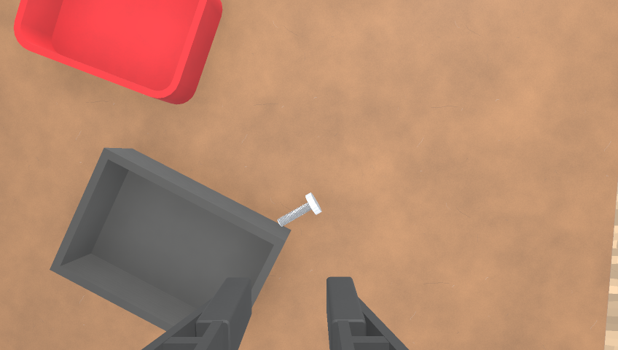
Query: How much distance separates the camera from the tray at 162,239, in centimeters? Roughly is fine. Tell me briefly.
Result: Approximately 31 cm.
Query: Estimate depth: the bolt at 301,210. Answer in centimeters. Roughly is fine. Tell me briefly.
Result: 29 cm or so.
Query: From this vantage point, how far off is point 63,174, in centimeters? Roughly is fine. Tell me briefly.
Result: It's 31 cm away.
Query: Please tell me the depth of point 398,114 as seen from the camera. Answer in centimeters. Roughly is fine. Tell me briefly.
Result: The depth is 29 cm.
Query: Report the depth value at point 235,46. Answer in centimeters. Roughly is fine. Tell me briefly.
Result: I'd estimate 30 cm.
Query: If I'm looking through this camera, how far away is point 433,144, in centimeters? Roughly is fine. Tell me briefly.
Result: Somewhere near 29 cm.
